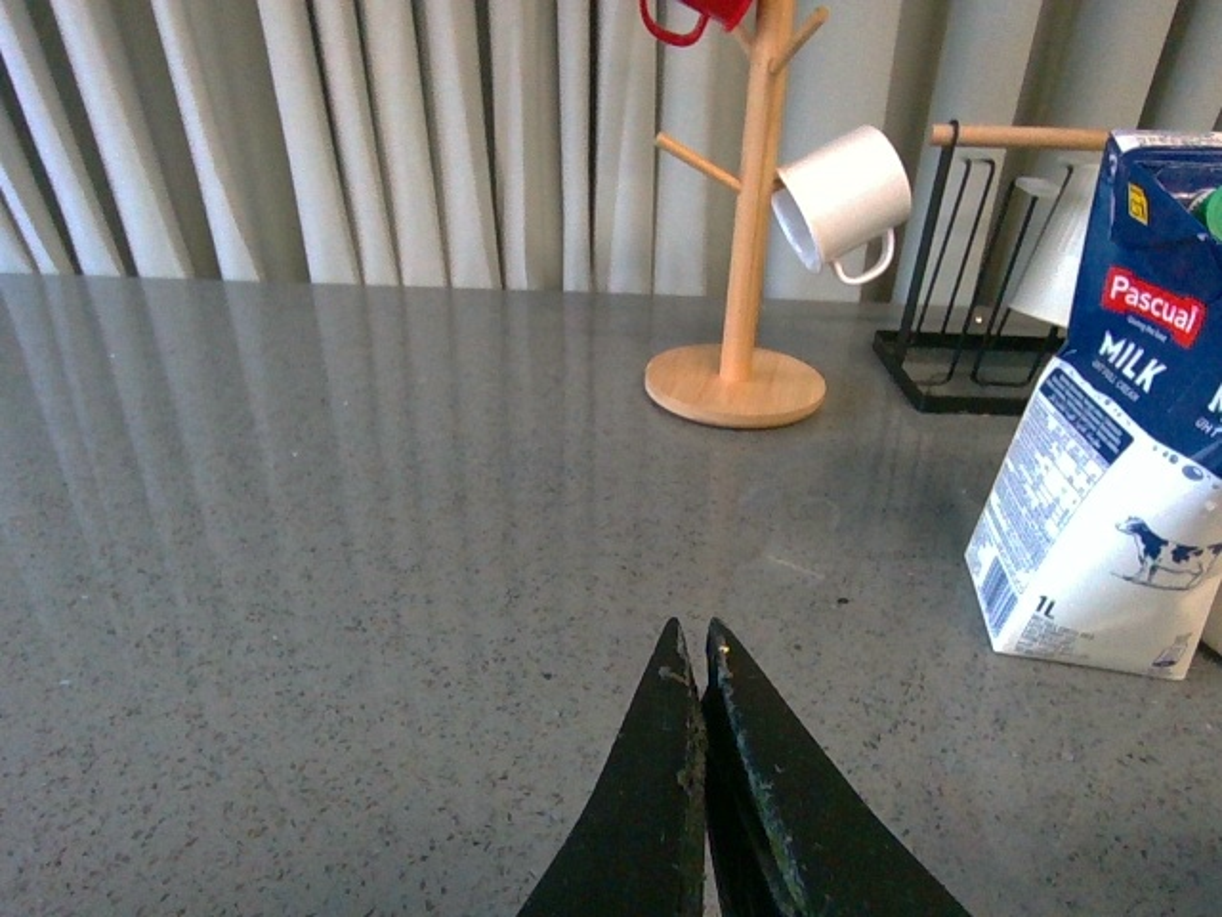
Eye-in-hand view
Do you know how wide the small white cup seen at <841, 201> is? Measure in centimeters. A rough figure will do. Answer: The small white cup seen at <841, 201>: about 8 cm.
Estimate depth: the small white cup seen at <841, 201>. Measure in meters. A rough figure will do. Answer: Close to 0.46 m.
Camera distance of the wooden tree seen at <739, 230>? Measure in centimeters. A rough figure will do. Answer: About 48 cm from the camera.
